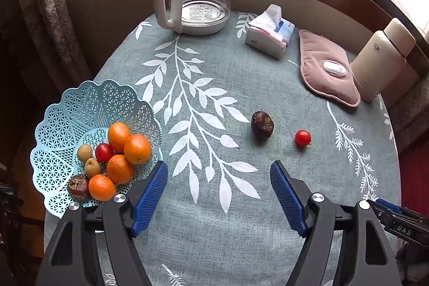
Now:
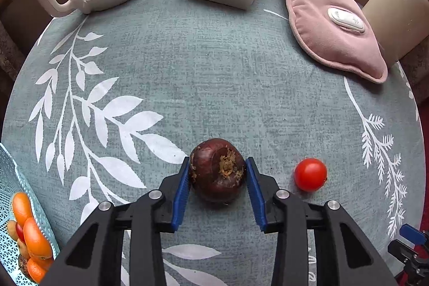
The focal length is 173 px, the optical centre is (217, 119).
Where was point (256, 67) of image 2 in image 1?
[280, 88]
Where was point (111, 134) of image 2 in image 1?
[209, 103]
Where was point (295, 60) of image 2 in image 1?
[300, 88]
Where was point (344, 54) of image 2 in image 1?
[328, 88]
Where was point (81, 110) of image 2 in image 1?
[189, 88]
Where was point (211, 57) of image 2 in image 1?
[260, 80]
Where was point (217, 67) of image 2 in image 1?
[263, 85]
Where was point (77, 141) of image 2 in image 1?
[184, 103]
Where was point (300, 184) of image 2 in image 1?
[296, 141]
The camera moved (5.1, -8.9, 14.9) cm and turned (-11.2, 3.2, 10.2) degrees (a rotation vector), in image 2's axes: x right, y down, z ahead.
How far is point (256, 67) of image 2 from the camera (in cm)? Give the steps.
In image 1: (280, 88)
Lens distortion: small
With the camera's turn undone = (280, 88) rotated by (11.2, -3.2, -10.2) degrees = (263, 42)
Disparity in y = 42 - 67 = -25 px
Pixels from centre = 42 - 119 = -77 px
Depth = (focal length · move down - pixels from centre · move ahead) / disparity = (173 · (-8.9) - (-77) · 14.9) / (-25) = (-1539.7 - (-1147.3)) / (-25) = -392.4 / (-25) = 15.7 cm
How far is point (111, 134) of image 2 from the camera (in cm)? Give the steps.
In image 1: (209, 103)
Lens distortion: too large to triangulate
Depth ≈ 12.5 cm
